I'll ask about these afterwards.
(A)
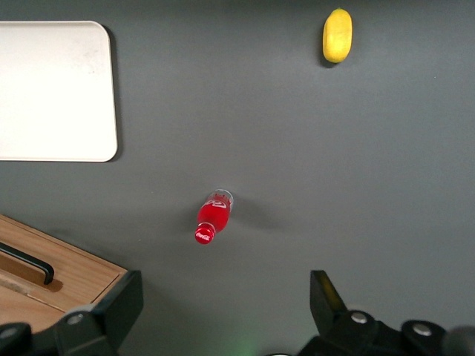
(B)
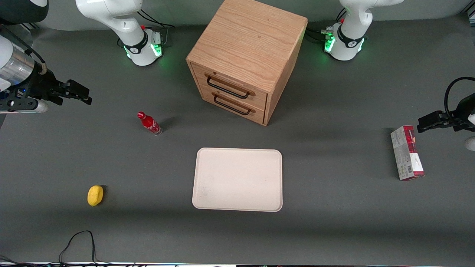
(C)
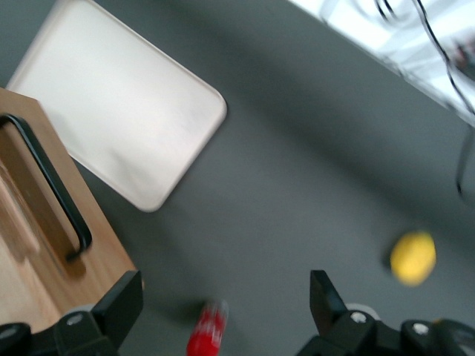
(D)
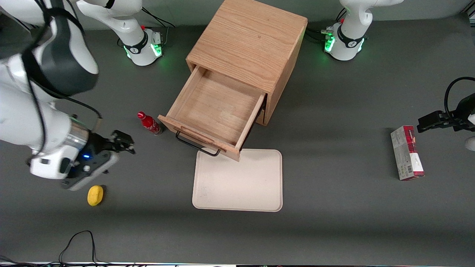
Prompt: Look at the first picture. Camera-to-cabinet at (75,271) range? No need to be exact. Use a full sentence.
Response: The estimated depth of the cabinet at (75,271) from the camera is 585 mm.

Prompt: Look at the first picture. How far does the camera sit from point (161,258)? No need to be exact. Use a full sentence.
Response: From the lens, point (161,258) is about 646 mm away.

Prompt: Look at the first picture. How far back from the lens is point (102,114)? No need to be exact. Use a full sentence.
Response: The distance from the camera to point (102,114) is 586 mm.

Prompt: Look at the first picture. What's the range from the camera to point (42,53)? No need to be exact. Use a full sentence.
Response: Point (42,53) is at a depth of 566 mm.

